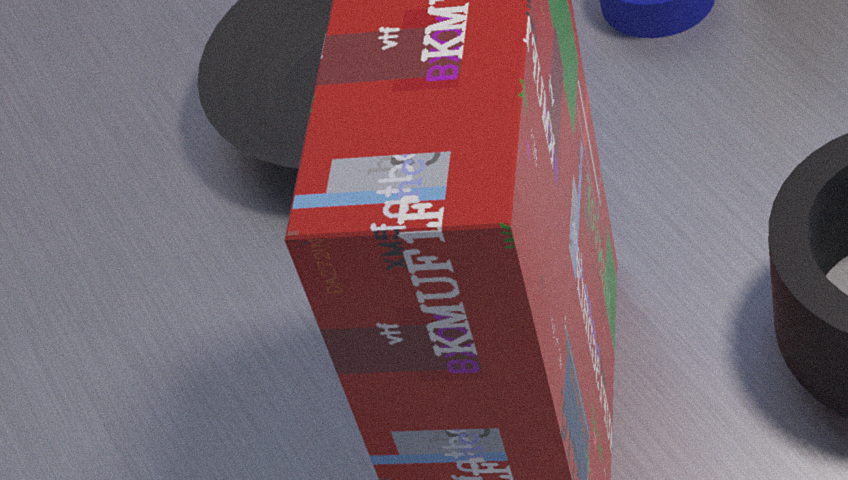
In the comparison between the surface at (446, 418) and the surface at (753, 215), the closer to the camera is the surface at (446, 418).
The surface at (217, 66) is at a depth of 0.726 m.
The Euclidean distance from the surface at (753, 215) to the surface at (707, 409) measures 0.091 m.
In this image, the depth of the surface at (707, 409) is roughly 0.586 m.
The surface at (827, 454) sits 0.565 m from the camera.
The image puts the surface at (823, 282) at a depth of 0.552 m.
